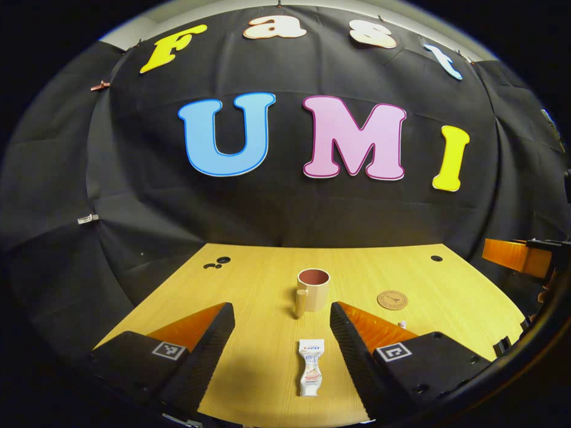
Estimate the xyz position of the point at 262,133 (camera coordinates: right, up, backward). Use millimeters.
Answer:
(-71, 284, -557)

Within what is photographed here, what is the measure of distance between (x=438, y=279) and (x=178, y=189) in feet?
3.18

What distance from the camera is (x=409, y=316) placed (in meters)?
0.34

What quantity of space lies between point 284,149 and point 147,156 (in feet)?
1.70

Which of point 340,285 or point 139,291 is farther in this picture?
point 139,291

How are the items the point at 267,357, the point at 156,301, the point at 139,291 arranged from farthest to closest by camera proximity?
the point at 139,291 → the point at 156,301 → the point at 267,357

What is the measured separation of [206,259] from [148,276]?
294 mm

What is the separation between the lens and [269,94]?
507 mm

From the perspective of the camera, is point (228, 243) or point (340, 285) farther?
point (228, 243)

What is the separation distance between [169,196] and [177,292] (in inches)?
15.91

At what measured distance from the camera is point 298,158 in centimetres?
59.0

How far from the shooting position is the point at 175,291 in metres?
0.45

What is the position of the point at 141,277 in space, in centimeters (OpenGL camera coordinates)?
(-57.7, -28.7, -58.6)

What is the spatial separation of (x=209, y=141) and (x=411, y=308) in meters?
0.81

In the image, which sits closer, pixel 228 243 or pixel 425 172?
pixel 425 172

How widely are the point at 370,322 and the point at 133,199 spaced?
821 mm

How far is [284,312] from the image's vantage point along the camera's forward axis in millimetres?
407

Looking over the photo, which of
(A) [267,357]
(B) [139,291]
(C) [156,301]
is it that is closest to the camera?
(A) [267,357]

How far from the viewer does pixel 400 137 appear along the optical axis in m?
0.53

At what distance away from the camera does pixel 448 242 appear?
0.66 m

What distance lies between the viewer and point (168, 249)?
683 millimetres

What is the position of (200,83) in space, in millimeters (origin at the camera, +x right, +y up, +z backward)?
(-293, 518, -484)

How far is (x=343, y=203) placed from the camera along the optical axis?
640 mm
